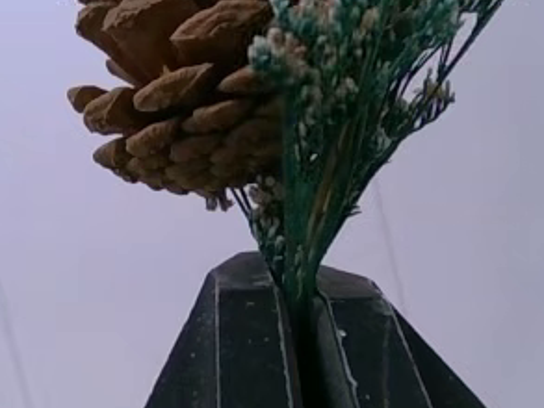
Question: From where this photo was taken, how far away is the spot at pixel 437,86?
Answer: 9.4 centimetres

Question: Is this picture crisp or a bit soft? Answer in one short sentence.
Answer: The picture is a bit soft and grainy, with fine details blurred.

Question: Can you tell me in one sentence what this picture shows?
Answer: A dark gripper holds thin green stems with small pale flowers, next to a large brown pine cone, against a plain pale background.

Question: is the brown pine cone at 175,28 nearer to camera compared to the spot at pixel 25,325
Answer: Yes

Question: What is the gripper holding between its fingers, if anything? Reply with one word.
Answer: Stems

